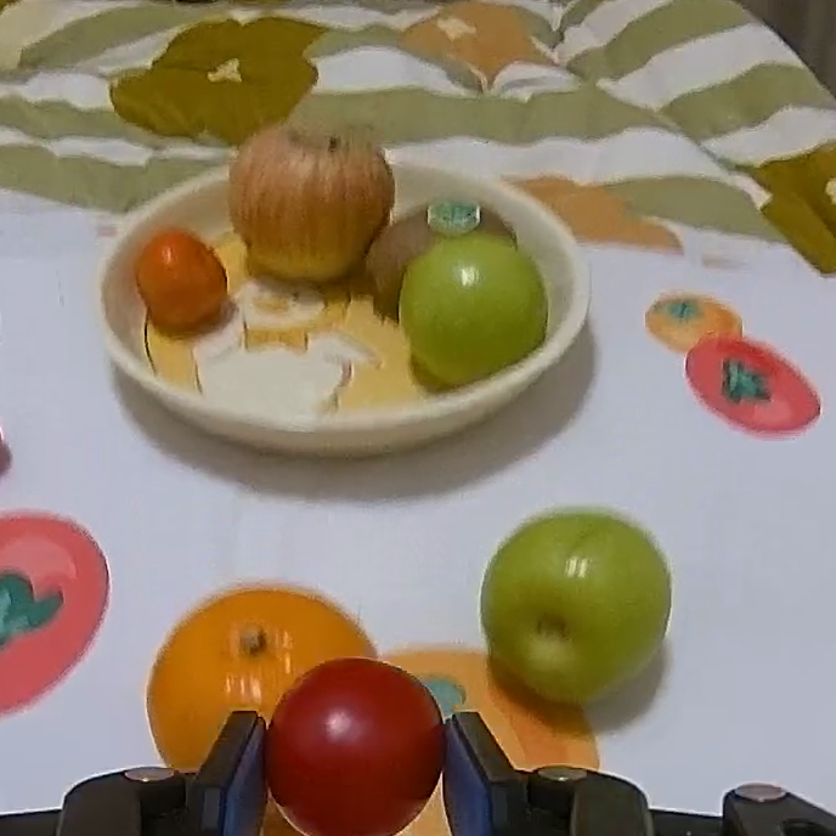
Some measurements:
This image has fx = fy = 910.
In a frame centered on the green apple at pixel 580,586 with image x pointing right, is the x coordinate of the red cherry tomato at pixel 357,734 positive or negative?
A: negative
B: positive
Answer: A
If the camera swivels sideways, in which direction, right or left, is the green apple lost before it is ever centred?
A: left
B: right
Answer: A
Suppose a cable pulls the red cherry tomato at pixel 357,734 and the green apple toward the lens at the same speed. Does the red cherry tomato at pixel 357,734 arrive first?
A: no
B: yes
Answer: B
